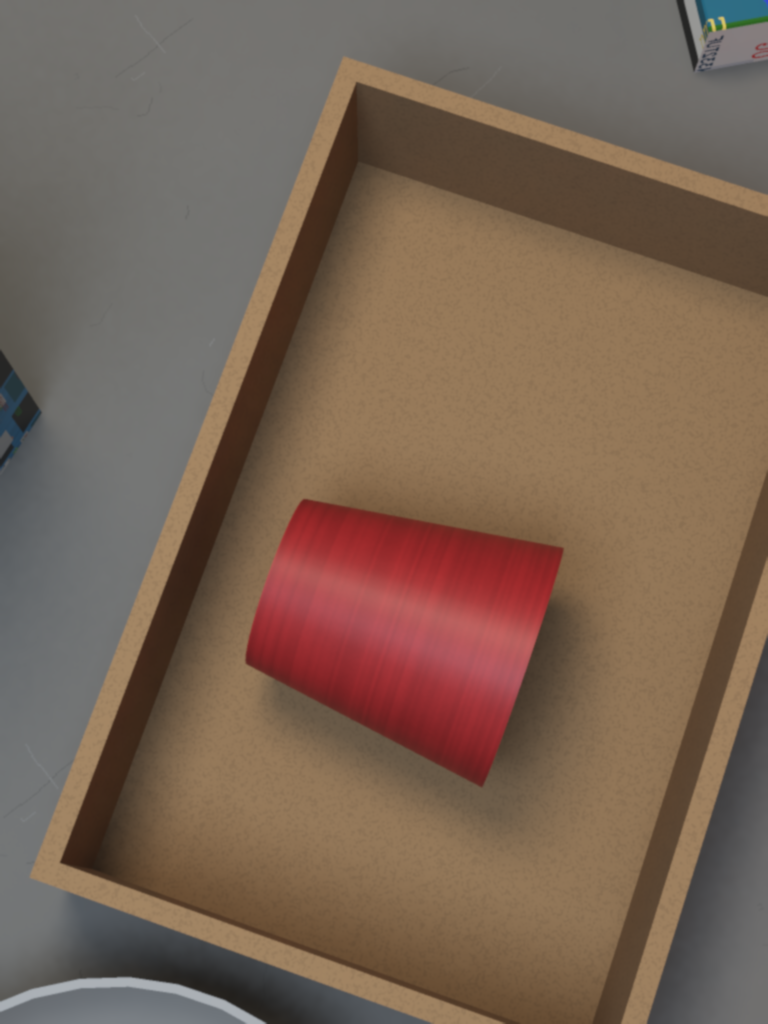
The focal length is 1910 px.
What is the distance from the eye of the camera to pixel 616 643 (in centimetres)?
70.1

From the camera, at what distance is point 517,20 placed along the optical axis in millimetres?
756

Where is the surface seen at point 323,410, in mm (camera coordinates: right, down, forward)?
(-23, -38, 719)

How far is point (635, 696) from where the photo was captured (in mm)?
697

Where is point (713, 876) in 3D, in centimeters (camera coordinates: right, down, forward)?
(11.8, 13.1, 68.6)

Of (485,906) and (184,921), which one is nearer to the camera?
(184,921)

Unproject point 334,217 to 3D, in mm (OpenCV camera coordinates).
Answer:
(-19, -112, 728)

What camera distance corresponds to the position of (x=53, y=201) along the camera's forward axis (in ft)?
2.42

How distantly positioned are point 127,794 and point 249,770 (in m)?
0.04

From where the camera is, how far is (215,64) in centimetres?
75.1

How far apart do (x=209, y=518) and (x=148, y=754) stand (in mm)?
90

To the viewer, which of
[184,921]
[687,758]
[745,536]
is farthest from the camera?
[745,536]

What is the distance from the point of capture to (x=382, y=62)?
0.75 meters

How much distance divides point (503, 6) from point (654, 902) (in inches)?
14.02

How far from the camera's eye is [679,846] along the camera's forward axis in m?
0.61

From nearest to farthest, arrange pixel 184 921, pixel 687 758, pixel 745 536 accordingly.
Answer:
pixel 184 921 < pixel 687 758 < pixel 745 536

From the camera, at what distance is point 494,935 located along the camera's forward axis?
0.68 meters

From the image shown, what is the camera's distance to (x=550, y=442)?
0.72 meters

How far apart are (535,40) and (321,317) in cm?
14.2

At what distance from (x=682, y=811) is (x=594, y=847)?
0.07m

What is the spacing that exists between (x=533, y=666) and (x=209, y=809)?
5.05 inches

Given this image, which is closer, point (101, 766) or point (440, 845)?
point (101, 766)

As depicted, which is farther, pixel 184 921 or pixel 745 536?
pixel 745 536
